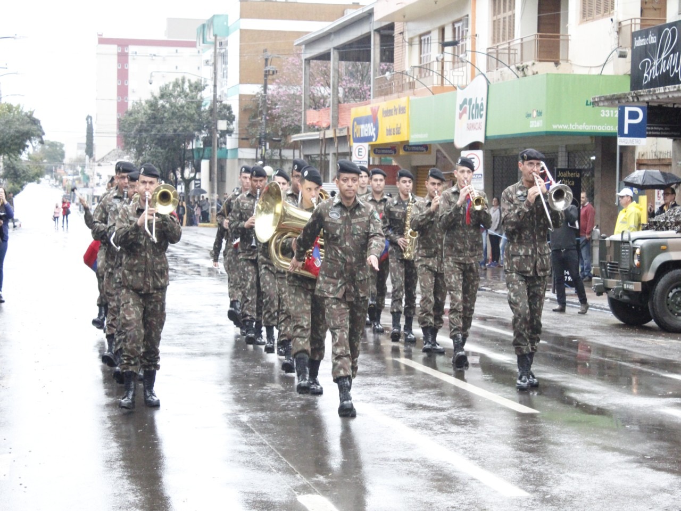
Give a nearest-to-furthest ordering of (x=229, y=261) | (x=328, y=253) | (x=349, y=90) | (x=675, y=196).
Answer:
(x=328, y=253)
(x=229, y=261)
(x=675, y=196)
(x=349, y=90)

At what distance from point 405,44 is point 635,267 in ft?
83.5

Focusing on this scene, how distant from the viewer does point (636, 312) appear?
1488cm

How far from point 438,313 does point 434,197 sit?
1.38 meters

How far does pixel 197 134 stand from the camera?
229 feet

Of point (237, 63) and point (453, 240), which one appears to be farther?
point (237, 63)

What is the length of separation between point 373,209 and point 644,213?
1264cm

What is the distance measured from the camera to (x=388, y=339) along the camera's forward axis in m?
12.5

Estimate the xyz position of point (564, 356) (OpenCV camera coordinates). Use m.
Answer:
(2.45, 1.11, 11.45)

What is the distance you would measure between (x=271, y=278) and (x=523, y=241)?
297 cm

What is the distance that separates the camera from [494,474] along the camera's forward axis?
6.51 meters

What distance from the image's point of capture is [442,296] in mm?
11336

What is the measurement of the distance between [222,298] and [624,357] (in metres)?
7.78

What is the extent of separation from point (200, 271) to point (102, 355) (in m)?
13.0

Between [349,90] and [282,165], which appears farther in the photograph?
[282,165]

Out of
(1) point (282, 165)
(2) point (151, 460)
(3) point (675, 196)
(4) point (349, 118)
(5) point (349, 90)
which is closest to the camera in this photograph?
(2) point (151, 460)

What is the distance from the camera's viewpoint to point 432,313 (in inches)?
443

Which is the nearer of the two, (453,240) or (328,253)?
(328,253)

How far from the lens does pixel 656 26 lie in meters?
20.5

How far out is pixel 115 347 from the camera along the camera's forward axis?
10031 millimetres

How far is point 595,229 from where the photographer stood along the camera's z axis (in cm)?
2348

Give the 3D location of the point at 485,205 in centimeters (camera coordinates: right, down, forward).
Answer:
(140, -48, 1015)

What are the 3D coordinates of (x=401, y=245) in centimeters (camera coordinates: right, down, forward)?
(70, -12, 1189)
